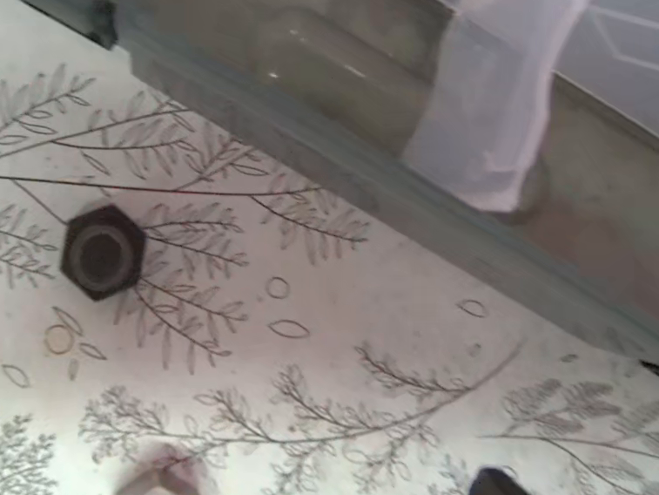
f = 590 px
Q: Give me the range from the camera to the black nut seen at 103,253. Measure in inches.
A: The black nut seen at 103,253 sits about 5.7 inches away.
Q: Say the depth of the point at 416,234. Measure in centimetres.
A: Roughly 17.5 centimetres.
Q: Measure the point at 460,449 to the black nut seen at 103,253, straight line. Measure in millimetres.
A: ~116 millimetres
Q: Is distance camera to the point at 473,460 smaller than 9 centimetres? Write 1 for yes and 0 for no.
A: 0
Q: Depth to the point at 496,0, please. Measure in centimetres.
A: 16.0 centimetres from the camera.
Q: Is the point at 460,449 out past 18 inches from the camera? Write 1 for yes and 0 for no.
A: 0
